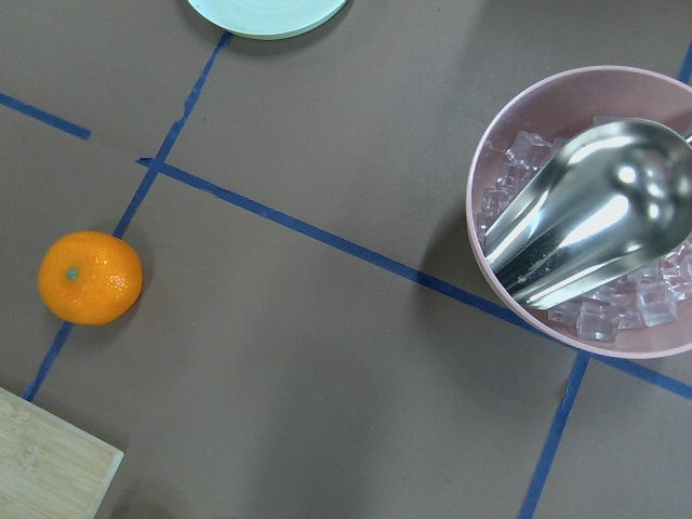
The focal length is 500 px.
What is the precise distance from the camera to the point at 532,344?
41.1 centimetres

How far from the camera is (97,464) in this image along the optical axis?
40.5 centimetres

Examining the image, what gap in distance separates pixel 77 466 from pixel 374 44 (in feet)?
1.474

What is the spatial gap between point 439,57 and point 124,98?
0.299m

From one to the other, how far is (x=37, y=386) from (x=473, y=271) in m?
0.384

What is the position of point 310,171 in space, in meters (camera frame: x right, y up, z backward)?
(-0.033, 0.078, -0.450)

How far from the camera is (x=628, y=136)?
0.341m

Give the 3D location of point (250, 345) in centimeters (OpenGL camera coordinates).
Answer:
(-8.2, -7.4, -42.3)

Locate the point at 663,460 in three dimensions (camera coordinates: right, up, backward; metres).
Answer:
(0.247, -0.158, -0.389)

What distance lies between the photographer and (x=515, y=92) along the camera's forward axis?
45.5cm

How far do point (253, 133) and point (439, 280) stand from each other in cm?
21.5

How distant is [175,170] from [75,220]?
10.1cm

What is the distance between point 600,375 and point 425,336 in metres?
0.143

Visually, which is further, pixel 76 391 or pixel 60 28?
pixel 60 28

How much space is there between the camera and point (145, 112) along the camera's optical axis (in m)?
0.470

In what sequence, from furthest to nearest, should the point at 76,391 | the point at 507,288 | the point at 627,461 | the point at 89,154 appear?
the point at 89,154 > the point at 76,391 > the point at 627,461 > the point at 507,288

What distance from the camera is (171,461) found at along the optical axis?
1.339ft

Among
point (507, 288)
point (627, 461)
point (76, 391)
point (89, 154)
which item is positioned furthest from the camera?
point (89, 154)

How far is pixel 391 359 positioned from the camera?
0.415 metres

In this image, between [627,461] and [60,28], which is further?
[60,28]

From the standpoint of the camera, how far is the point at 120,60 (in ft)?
1.581

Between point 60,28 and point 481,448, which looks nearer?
point 481,448

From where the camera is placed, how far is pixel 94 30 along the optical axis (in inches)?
19.30
